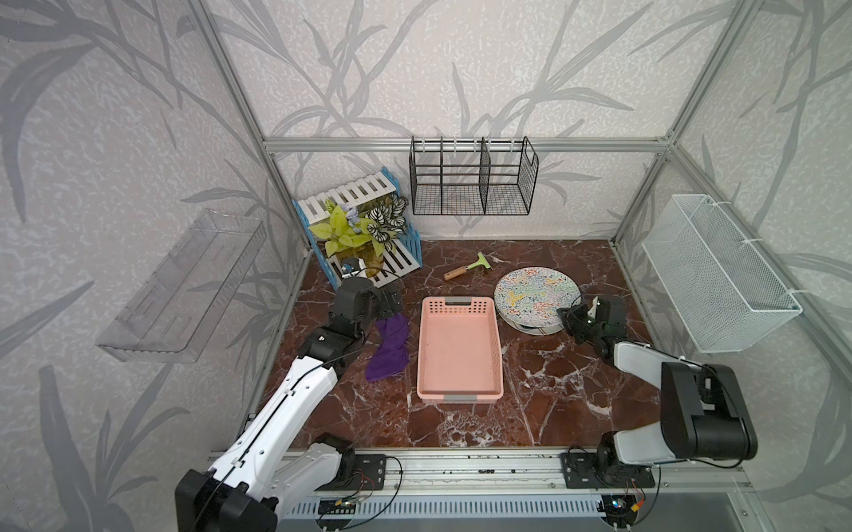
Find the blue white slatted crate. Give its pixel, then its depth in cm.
(309, 209), 92.6 cm
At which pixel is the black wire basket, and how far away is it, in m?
(447, 177), 1.062 m
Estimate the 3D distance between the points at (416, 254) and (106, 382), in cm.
78.4
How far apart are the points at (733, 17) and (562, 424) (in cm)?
102.7
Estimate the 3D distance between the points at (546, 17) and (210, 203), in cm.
90.0
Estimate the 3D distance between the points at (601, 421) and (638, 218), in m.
0.711
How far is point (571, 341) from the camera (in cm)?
97.2
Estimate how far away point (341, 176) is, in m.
1.067
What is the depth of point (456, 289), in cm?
109.1
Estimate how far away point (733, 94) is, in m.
0.774
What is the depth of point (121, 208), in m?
0.567
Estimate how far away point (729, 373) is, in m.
0.473
